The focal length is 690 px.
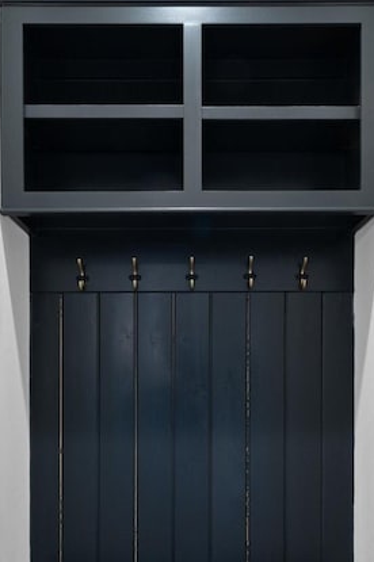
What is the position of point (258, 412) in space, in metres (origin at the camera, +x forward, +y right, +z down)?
(2.42, 0.26, 0.48)

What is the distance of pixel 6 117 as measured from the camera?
220cm

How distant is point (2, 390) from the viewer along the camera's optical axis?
6.81 feet

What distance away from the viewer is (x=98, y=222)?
237cm

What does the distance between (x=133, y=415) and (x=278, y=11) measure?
54.5 inches

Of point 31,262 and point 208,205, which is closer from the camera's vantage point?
point 208,205

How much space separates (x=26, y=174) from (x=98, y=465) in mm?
1014

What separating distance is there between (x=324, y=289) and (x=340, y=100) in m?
0.64

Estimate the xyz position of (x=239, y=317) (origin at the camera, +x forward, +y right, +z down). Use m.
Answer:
(2.47, 0.19, 0.14)

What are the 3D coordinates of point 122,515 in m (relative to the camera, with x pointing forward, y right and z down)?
(2.38, -0.23, 0.84)

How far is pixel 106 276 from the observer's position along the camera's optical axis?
249 centimetres

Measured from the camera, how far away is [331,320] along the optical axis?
2.46 meters

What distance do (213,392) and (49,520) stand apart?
75 cm

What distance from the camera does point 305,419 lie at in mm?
2407

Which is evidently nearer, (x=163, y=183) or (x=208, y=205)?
(x=208, y=205)

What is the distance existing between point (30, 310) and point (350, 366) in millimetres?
1166

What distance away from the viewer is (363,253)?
7.77 ft

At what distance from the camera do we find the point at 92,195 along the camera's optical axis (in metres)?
2.17

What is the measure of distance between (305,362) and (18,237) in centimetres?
108

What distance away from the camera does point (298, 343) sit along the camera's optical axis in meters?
2.45
